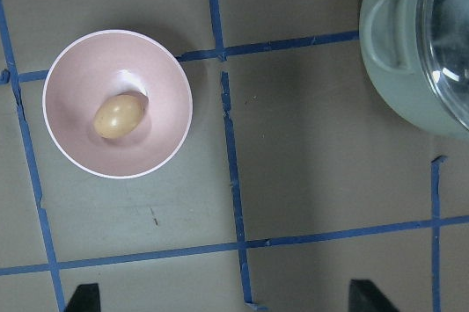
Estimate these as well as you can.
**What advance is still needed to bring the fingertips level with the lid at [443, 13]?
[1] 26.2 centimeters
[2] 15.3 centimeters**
[1] 26.2 centimeters

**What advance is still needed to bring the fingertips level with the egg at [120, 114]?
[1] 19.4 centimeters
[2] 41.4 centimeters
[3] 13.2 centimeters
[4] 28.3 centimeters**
[4] 28.3 centimeters

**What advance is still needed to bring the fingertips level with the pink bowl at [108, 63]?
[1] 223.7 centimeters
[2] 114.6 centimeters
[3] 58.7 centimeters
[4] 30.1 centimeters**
[4] 30.1 centimeters

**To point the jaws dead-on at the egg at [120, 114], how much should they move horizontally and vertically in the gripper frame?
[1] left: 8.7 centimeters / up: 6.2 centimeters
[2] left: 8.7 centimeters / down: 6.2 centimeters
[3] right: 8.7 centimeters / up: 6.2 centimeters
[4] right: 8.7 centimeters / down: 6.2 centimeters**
[1] left: 8.7 centimeters / up: 6.2 centimeters

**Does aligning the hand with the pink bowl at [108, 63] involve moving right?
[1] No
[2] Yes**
[1] No

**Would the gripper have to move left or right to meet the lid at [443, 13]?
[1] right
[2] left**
[1] right

